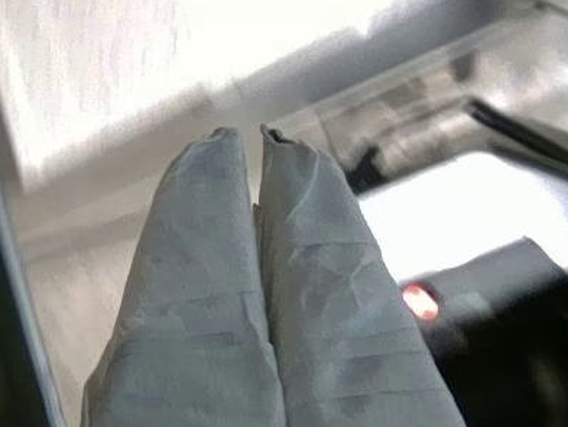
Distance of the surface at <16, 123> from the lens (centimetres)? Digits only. 43
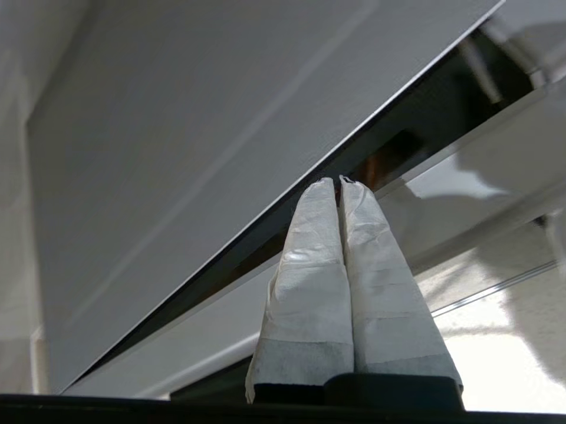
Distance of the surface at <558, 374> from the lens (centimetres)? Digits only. 31
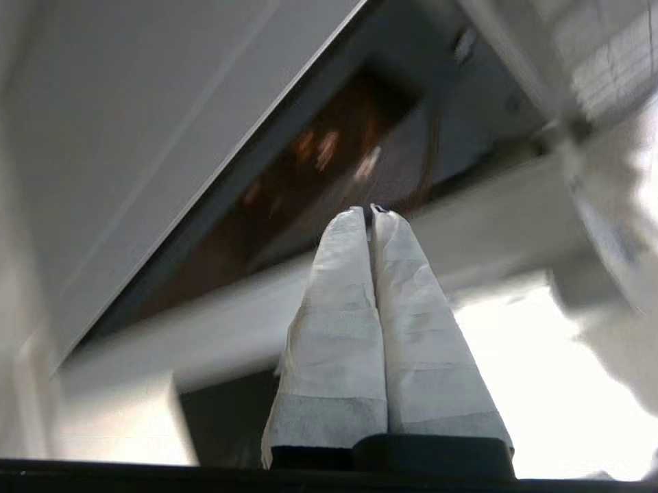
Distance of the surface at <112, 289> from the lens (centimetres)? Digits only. 28
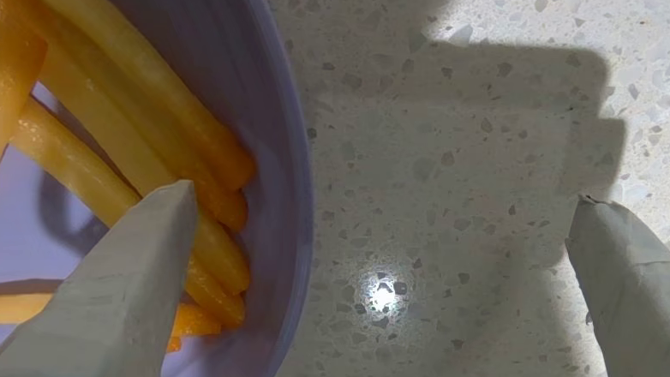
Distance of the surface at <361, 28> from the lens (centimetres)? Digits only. 12
